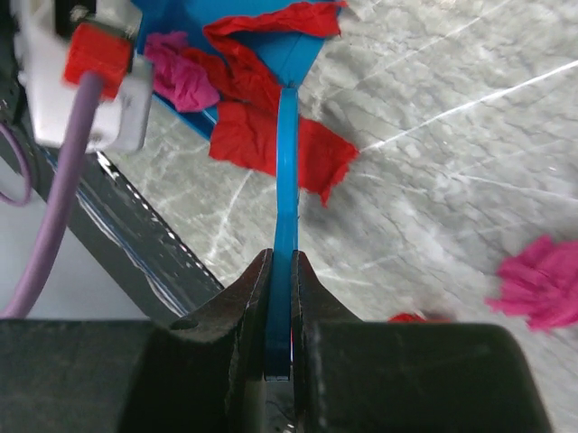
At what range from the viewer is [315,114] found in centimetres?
23.7

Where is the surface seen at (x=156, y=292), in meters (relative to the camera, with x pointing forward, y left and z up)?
(0.370, 0.145, -0.082)

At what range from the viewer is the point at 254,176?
0.275m

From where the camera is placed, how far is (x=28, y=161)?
1.288ft

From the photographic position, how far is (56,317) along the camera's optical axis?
1.607ft

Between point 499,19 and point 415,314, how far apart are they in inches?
7.38

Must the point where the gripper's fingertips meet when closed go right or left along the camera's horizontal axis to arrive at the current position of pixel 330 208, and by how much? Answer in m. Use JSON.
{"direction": "right", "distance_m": 0.031}

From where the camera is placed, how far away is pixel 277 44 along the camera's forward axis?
0.231 meters

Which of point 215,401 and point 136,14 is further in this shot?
point 136,14

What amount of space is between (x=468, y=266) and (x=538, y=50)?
0.127 m

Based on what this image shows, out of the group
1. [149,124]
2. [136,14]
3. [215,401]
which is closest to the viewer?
[215,401]

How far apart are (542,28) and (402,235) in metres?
0.135

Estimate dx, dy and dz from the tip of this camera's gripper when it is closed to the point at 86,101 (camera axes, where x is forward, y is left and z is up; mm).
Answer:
(-30, 66, 57)

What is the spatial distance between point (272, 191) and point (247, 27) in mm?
113

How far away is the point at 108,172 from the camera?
13.57 inches

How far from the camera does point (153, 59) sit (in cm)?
24.1

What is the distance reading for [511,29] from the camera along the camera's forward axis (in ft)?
0.584

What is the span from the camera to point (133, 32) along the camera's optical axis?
0.278 meters

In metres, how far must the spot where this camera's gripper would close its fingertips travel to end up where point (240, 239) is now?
0.158

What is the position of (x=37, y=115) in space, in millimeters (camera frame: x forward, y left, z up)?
(147, 108, 42)

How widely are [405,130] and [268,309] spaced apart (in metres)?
0.159

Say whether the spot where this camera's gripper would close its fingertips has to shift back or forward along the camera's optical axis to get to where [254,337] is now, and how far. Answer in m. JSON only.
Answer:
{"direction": "back", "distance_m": 0.080}

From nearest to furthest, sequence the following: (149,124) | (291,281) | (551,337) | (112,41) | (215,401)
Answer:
(215,401), (291,281), (112,41), (551,337), (149,124)

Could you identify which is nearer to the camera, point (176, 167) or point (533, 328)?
point (533, 328)

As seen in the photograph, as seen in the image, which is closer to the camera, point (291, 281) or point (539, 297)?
point (291, 281)

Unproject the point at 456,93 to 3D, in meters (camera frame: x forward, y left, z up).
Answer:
(0.198, -0.090, 0.068)

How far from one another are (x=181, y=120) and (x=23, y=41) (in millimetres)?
137
